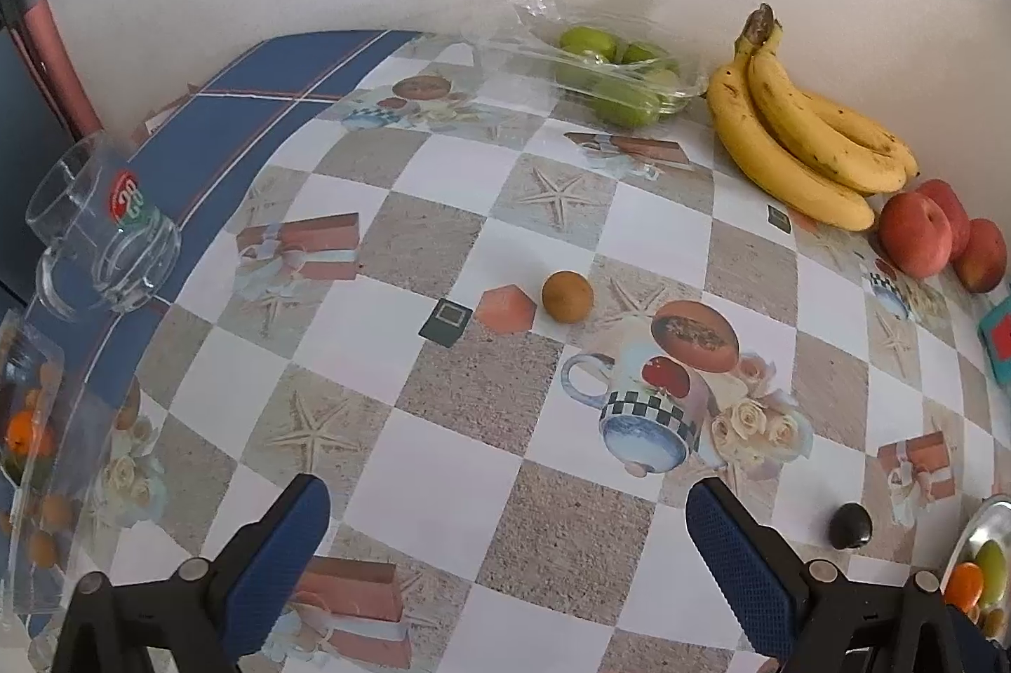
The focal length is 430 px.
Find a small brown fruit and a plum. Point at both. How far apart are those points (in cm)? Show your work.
Small brown fruit: pixel (567, 296), depth ≈ 20.3 cm
Plum: pixel (849, 526), depth ≈ 15.3 cm
Offset in the image plane ≈ 18.6 cm
Depth offset = 20.3 - 15.3 = 5.0 cm
Total distance = √(offset in the image plane² + depth offset²) = √(18.6² + 5.0²) = 19.3 cm
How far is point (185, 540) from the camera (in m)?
0.165
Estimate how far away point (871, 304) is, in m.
0.224
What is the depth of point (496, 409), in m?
0.201
